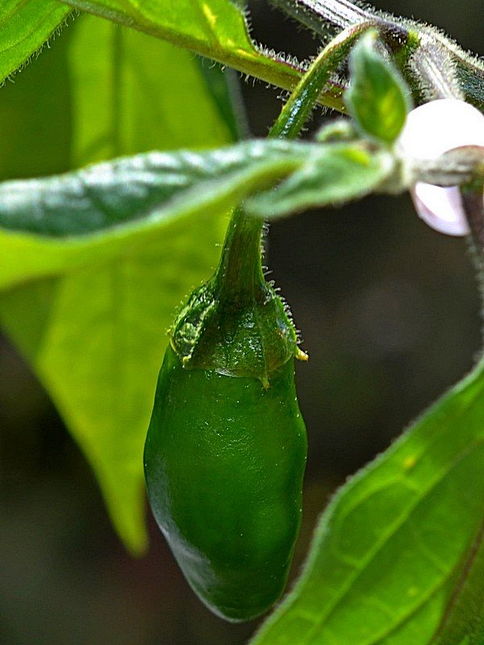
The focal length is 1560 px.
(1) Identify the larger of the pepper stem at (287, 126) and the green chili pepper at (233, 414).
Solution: the green chili pepper
